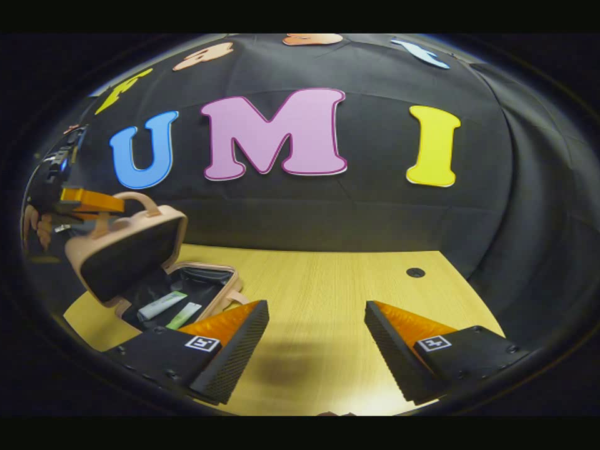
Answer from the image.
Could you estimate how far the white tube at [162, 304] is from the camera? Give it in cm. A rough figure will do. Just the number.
31
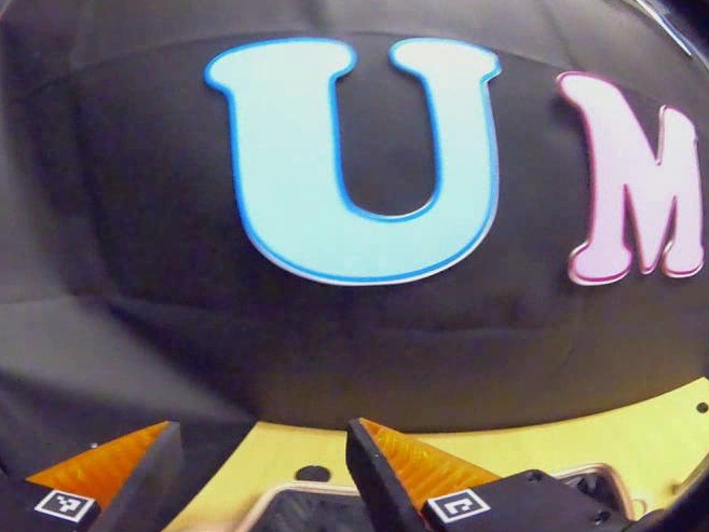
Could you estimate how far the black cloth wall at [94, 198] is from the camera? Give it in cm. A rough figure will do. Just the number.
33
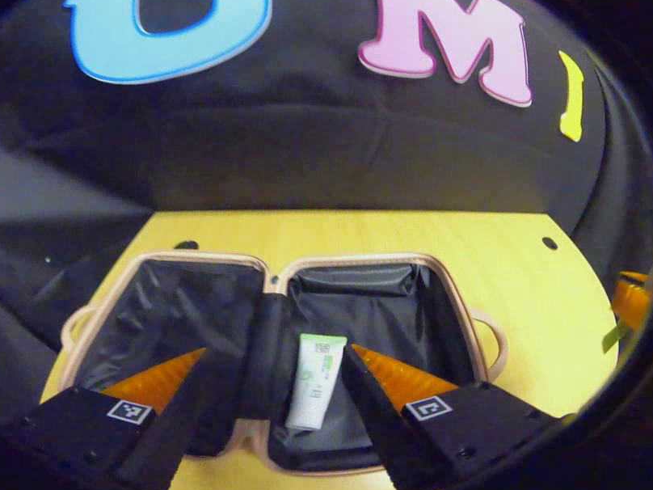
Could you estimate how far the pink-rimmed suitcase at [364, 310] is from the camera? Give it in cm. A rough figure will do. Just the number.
35
